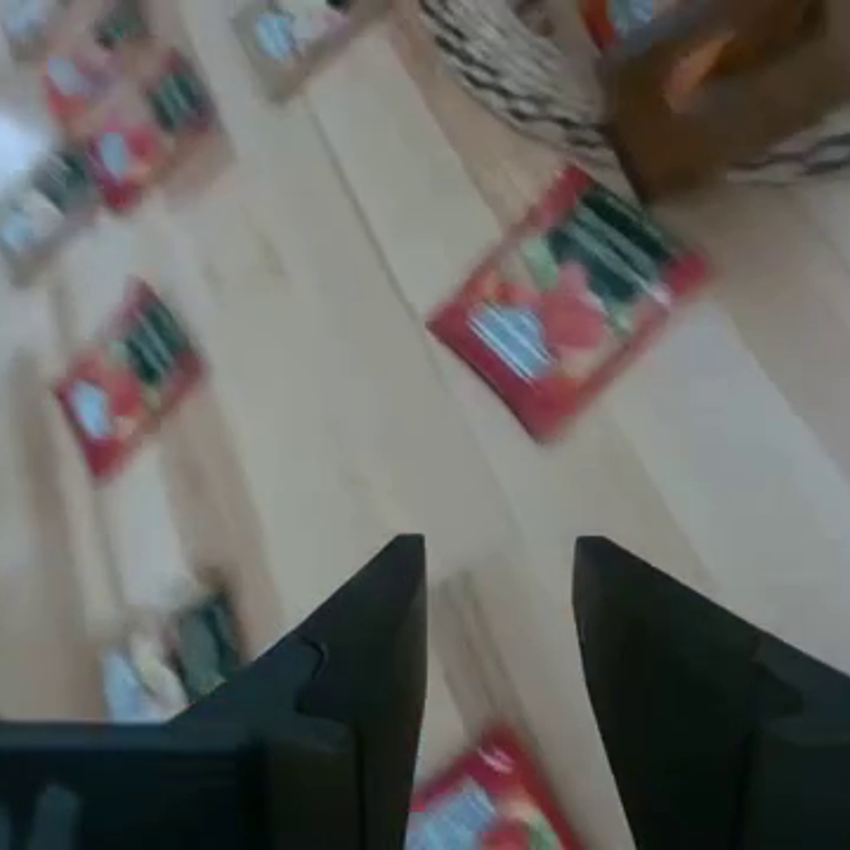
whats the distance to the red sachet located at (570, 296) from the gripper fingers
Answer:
6.3 inches.
